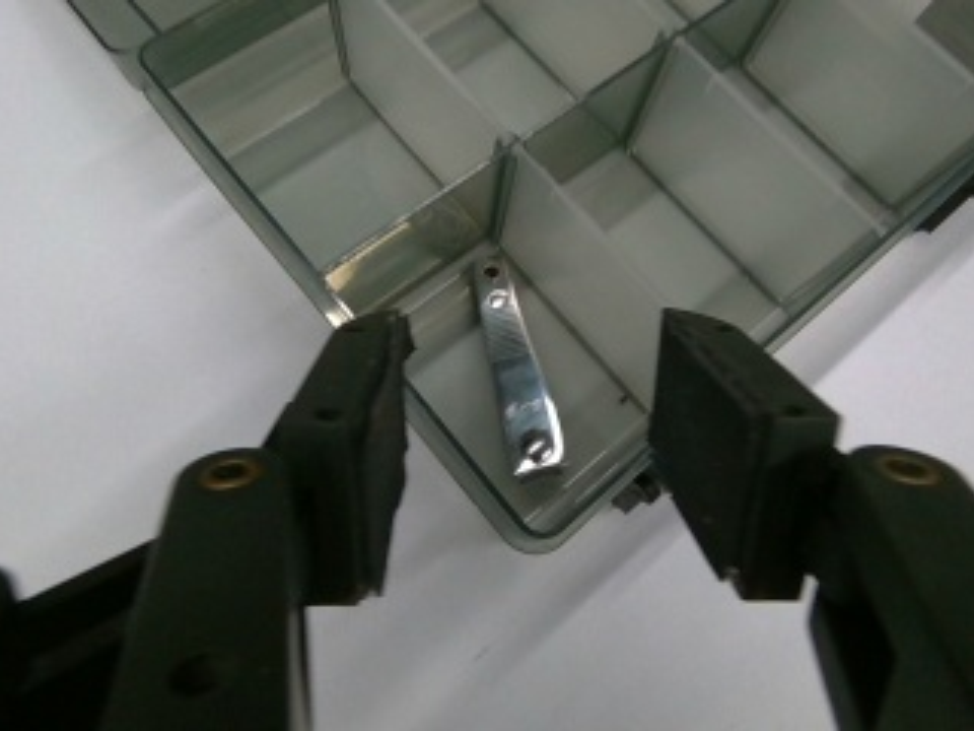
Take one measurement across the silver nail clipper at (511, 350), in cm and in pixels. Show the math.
Physical size ≈ 5.7 cm
Opposite edges: (488, 257), (542, 473)
Size in the image = √((542 - 488)² + (473 - 257)²) = 223 px
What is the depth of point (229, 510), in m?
0.067
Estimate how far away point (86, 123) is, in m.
0.174
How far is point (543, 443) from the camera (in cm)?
15.1
